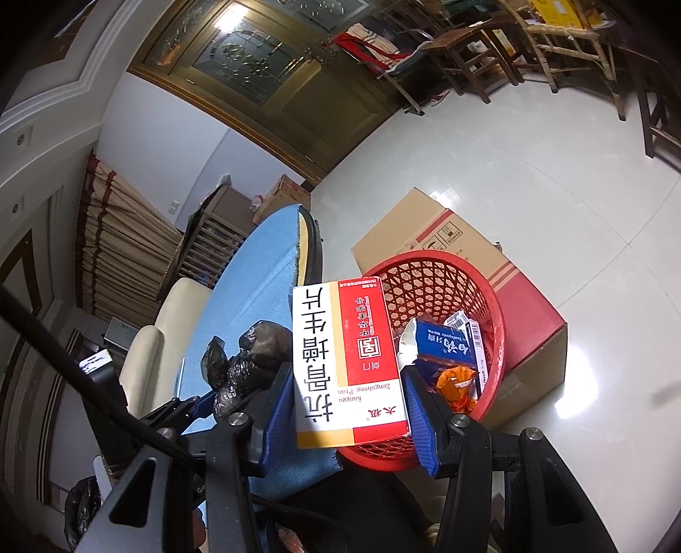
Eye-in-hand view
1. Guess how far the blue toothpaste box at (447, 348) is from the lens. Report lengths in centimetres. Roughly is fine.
28 cm
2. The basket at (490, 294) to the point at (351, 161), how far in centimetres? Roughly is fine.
251 cm
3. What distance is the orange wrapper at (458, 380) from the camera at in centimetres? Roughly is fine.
26 cm
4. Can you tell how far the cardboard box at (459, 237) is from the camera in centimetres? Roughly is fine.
44 cm
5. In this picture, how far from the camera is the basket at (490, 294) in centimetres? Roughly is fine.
21 cm
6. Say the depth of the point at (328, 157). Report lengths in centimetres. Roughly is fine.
255 cm
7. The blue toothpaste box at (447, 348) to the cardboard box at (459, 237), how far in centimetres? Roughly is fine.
25 cm
